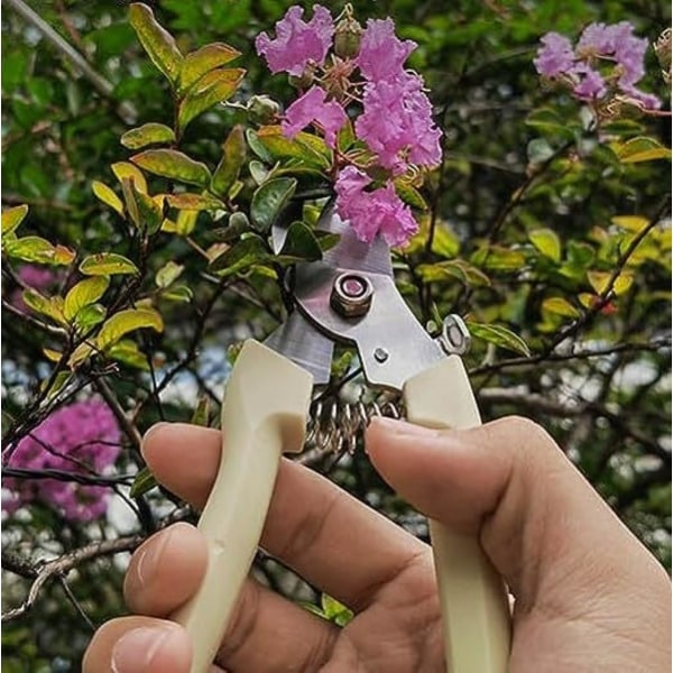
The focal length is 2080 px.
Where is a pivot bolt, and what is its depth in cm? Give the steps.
Pixel: (351, 295)
Edges: (344, 316), (357, 274)
Size in pixels = √((357 - 344)² + (316 - 274)²) = 44 px
Physical size ≈ 1.2 cm
Distance = focal length × physical size / size in pixels = 2080 × 1.2 / 44 = 56.7 cm
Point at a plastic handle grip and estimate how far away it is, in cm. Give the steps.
Pixel: (458, 551)
Edges: (435, 365), (480, 672)
Size in pixels = √((480 - 435)² + (672 - 365)²) = 310 px
Physical size ≈ 8.0 cm
Distance = focal length × physical size / size in pixels = 2080 × 8.0 / 310 = 53.7 cm
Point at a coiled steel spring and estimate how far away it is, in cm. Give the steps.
Pixel: (344, 422)
Edges: (306, 435), (399, 404)
Size in pixels = √((399 - 306)² + (435 - 404)²) = 98 px
Physical size ≈ 2.7 cm
Distance = focal length × physical size / size in pixels = 2080 × 2.7 / 98 = 57.3 cm
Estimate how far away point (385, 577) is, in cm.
60.2
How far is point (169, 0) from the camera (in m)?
0.757
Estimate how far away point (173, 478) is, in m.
0.559
